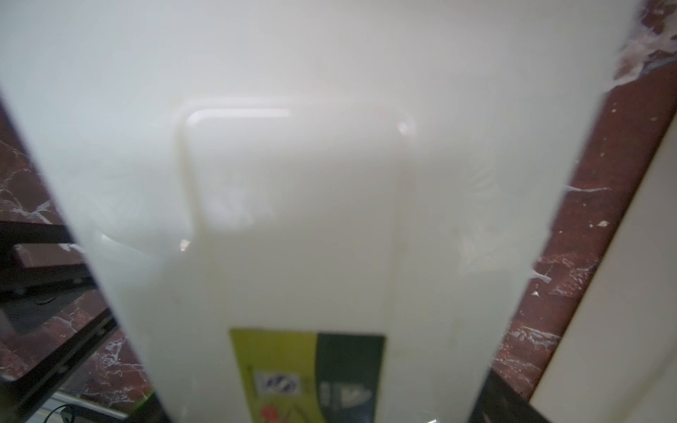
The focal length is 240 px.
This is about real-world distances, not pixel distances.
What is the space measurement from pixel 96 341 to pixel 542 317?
279 millimetres

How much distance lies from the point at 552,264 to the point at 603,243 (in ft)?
0.103

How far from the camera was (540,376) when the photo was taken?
0.645 feet

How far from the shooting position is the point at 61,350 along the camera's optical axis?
0.338 feet

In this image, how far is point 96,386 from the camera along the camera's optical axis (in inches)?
12.77

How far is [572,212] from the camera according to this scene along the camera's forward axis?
0.156 meters

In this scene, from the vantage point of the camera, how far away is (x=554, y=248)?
16.5 centimetres

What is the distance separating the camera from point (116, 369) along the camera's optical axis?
305 mm

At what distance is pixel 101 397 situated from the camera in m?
0.330

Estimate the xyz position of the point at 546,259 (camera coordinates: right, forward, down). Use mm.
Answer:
(151, 168, 33)

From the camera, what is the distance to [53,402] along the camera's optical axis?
349 millimetres

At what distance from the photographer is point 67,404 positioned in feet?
1.119

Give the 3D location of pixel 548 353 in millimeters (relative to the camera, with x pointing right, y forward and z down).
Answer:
(172, 189, 108)

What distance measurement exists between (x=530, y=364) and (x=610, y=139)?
0.167 metres

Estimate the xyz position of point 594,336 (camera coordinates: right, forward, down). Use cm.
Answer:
(19.5, 17.7, 8.9)

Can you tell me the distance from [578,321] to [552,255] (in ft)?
0.182

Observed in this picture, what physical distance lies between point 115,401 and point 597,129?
1.880 feet

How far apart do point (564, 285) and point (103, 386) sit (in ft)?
1.737
